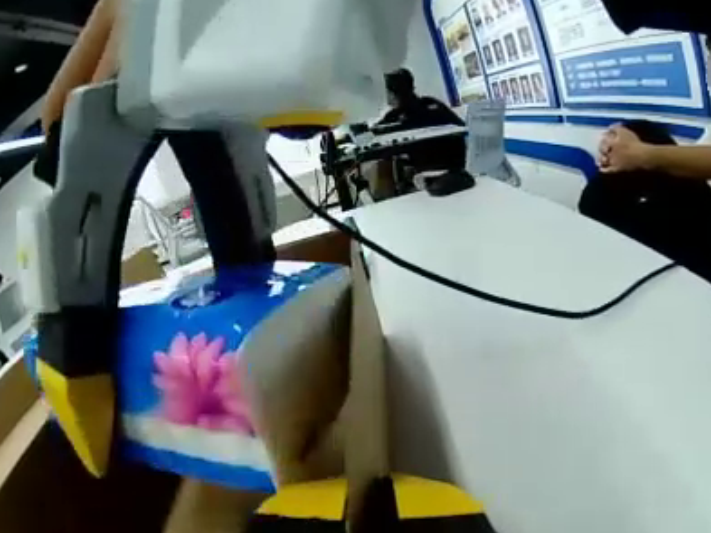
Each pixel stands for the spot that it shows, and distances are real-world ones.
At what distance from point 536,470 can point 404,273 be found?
277mm

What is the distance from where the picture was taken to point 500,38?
3502 millimetres

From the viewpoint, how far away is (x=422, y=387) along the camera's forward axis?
0.775 feet

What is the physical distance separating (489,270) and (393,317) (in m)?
0.12

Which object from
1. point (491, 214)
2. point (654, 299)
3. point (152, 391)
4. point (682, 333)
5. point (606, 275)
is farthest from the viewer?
point (491, 214)

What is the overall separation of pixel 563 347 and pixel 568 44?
3348mm

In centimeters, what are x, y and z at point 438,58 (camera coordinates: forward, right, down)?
(468.3, 113.8, -293.6)

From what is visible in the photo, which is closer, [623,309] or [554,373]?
[554,373]

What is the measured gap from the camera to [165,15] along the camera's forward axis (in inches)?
2.77

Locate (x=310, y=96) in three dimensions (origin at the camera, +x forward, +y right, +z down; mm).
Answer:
(76, -10, -37)

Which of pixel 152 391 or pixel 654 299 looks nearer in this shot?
pixel 152 391

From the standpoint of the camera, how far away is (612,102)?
222.9 centimetres

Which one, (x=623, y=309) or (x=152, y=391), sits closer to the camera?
(x=152, y=391)

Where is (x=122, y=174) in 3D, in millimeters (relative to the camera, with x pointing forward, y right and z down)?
(90, -65, -28)

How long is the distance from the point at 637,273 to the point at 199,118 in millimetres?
361

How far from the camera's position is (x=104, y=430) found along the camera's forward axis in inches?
3.69

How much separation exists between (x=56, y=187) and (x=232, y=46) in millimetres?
56

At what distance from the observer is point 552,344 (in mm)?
238

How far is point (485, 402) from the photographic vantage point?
20.8 cm

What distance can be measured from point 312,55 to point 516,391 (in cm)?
21.1

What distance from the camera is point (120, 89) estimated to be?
7.7cm

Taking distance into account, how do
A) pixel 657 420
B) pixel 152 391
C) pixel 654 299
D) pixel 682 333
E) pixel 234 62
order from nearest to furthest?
pixel 234 62, pixel 152 391, pixel 657 420, pixel 682 333, pixel 654 299

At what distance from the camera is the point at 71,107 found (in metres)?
0.07
